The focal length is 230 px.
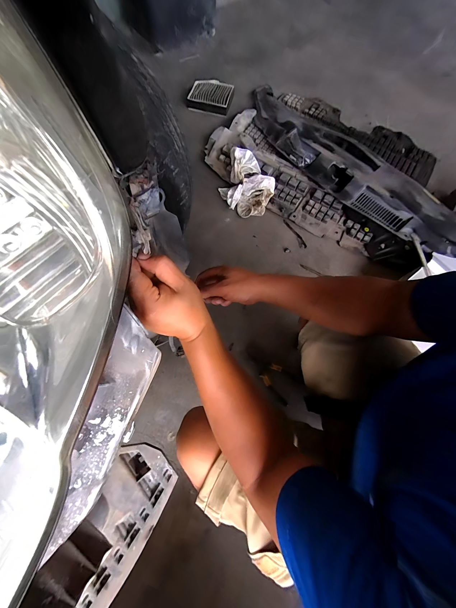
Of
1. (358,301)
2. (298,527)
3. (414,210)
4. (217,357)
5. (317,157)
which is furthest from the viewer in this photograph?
(317,157)

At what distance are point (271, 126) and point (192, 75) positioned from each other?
0.59 meters

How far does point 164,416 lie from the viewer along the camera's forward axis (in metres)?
0.67

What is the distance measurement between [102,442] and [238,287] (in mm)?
266

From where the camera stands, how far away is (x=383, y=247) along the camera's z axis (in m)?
0.86

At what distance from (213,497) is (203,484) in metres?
0.02

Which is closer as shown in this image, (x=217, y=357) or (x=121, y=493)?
(x=217, y=357)

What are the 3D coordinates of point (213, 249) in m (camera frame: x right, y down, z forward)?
(-0.056, -0.206, 0.859)

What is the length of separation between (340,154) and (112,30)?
92.7 centimetres

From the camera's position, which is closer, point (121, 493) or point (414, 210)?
point (121, 493)

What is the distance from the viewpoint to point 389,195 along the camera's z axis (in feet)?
2.87

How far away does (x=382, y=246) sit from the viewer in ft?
2.82

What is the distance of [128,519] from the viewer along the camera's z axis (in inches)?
16.46

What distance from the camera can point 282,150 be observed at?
0.98 m

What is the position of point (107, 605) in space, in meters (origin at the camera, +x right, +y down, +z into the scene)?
(-0.198, 0.497, 0.373)

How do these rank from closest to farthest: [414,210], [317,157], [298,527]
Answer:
[298,527] < [414,210] < [317,157]

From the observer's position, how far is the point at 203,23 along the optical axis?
1.28m

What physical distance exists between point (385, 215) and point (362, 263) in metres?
0.20

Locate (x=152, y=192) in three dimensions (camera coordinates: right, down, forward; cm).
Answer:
(-6.6, -9.7, 19.7)

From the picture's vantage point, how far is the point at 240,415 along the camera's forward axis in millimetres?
270

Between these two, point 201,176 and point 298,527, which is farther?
point 201,176

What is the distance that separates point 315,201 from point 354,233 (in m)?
0.21

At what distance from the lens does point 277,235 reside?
898 mm
